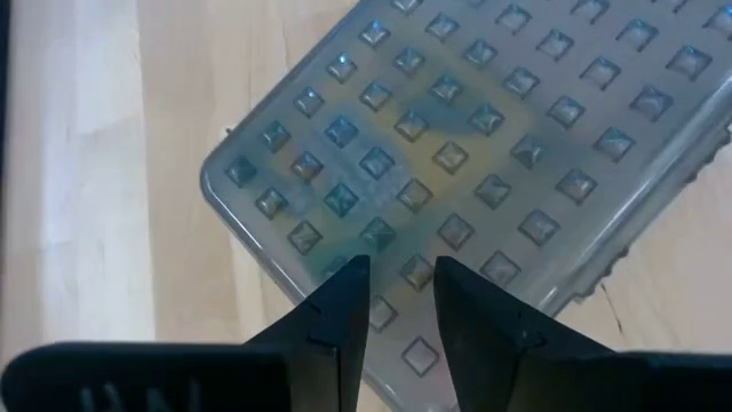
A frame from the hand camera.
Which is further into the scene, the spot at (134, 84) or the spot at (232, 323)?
the spot at (134, 84)
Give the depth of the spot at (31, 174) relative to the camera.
22.8 centimetres
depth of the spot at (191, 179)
20.6 centimetres
